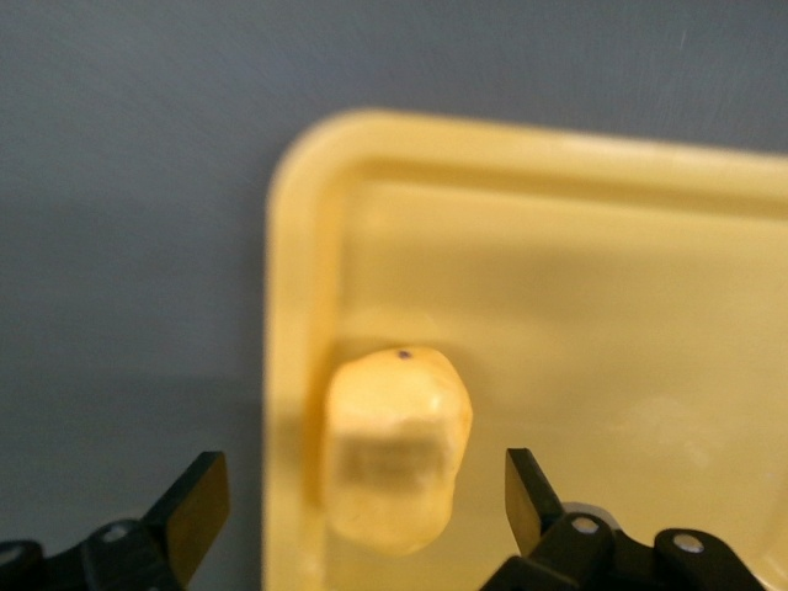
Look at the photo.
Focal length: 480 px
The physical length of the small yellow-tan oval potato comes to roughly 3.3 inches.
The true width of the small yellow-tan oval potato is 2.2 inches.
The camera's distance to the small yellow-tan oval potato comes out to 7.0 inches.
